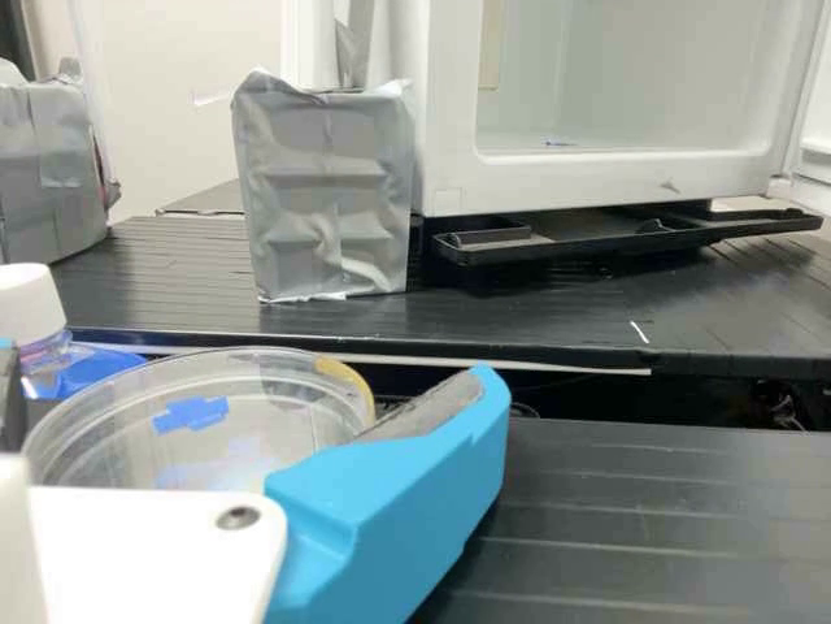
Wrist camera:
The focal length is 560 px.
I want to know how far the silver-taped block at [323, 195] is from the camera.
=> It's about 31.1 cm away.
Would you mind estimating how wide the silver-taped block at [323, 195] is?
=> Just about 9.2 cm.
